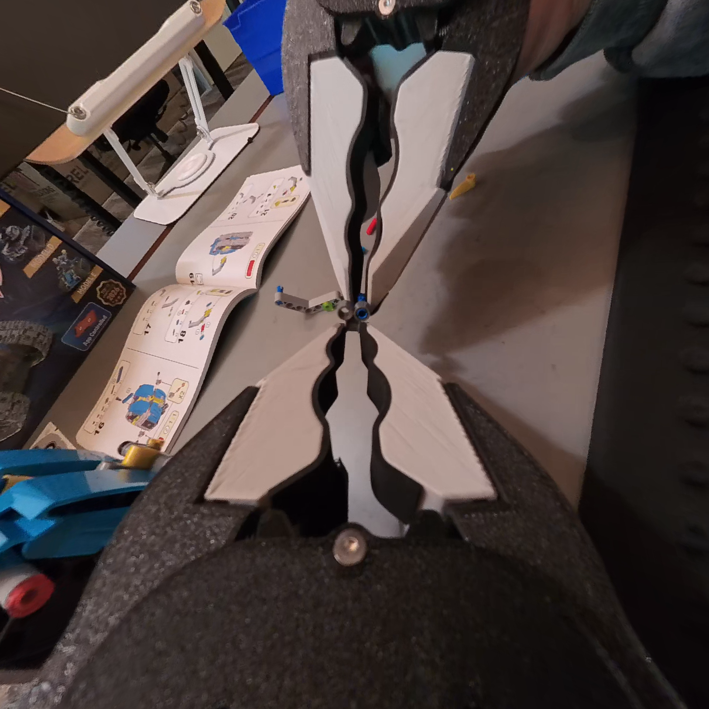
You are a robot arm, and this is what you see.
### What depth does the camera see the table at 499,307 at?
approximately 0.180 m

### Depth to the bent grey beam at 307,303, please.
approximately 0.235 m

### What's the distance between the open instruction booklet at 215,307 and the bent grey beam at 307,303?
approximately 0.090 m

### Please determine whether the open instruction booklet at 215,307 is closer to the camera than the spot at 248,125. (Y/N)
Y

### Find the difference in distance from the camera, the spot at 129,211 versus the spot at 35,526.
approximately 2.388 m

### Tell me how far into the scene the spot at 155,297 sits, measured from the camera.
approximately 0.312 m

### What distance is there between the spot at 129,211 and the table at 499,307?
approximately 3.227 m

